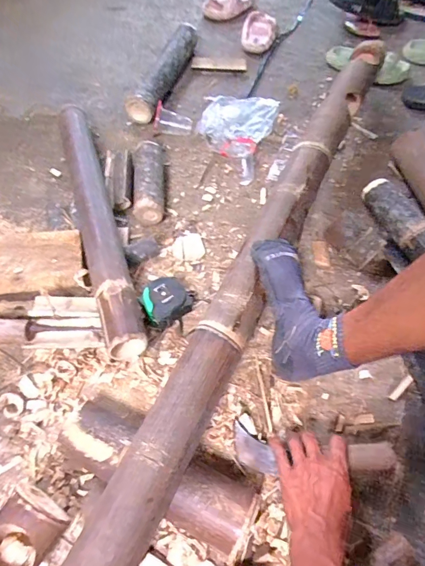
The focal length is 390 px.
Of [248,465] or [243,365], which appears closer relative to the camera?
[248,465]

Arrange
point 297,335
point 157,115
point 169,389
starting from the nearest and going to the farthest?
point 169,389 → point 297,335 → point 157,115

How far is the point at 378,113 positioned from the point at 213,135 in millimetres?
420

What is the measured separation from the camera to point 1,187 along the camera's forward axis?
0.821 metres

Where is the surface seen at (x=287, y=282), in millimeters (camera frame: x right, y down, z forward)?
(110, 0, 579)

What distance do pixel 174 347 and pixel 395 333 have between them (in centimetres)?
34.4

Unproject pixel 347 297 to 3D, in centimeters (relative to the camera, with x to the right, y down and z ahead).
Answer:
(24.2, 2.7, 70.7)

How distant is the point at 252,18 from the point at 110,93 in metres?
0.464

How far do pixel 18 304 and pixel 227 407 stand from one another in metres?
0.400

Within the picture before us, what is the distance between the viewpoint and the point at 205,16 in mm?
1186

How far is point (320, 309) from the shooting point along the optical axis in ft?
2.287

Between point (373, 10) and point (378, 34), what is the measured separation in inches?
2.77

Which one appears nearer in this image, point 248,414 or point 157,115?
point 248,414

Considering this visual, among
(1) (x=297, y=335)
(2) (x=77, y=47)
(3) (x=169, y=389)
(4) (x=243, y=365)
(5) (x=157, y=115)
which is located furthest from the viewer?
(2) (x=77, y=47)

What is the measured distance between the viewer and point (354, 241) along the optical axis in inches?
28.70

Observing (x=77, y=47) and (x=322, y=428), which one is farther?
(x=77, y=47)

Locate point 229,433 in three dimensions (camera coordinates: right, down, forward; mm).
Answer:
(25, 226, 588)

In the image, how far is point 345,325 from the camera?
0.518m

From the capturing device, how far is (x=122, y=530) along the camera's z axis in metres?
0.434

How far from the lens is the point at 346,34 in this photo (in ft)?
3.700

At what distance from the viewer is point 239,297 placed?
57.8 cm

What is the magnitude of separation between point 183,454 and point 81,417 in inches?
6.22

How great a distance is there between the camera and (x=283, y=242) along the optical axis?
0.616 meters
